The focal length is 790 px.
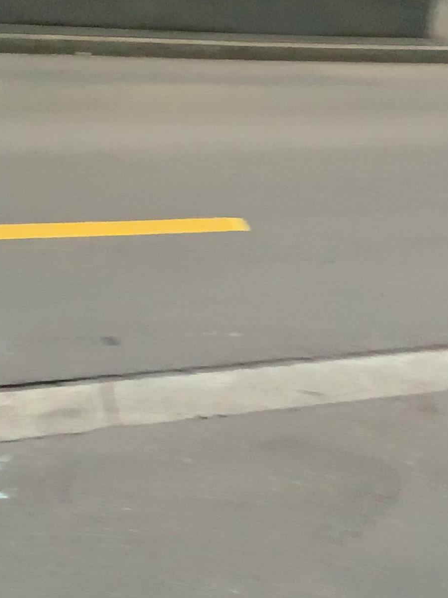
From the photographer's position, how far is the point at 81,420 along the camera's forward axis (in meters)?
2.26

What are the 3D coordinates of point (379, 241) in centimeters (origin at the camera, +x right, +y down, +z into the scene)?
(74, -27, 371)

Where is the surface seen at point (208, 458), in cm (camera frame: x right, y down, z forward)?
(-4, 43, 213)

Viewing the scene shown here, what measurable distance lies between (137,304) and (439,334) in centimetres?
115

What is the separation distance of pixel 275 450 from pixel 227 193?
2130 mm

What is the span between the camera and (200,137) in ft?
15.8

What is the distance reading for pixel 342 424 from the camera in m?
2.31

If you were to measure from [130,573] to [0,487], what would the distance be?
44 cm

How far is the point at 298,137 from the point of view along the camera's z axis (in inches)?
193

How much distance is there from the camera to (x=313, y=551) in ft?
6.01

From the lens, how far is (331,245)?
3.63 meters

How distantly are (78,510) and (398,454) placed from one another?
2.90 ft

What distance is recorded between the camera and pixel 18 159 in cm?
433

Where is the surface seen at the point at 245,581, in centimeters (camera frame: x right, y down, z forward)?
(5, 62, 175)

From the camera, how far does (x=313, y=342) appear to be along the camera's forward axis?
287 centimetres

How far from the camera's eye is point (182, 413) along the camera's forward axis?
7.62 feet

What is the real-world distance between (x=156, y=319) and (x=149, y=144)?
195 cm

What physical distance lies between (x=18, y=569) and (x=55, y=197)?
2.47 m

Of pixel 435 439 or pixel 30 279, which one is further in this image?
pixel 30 279
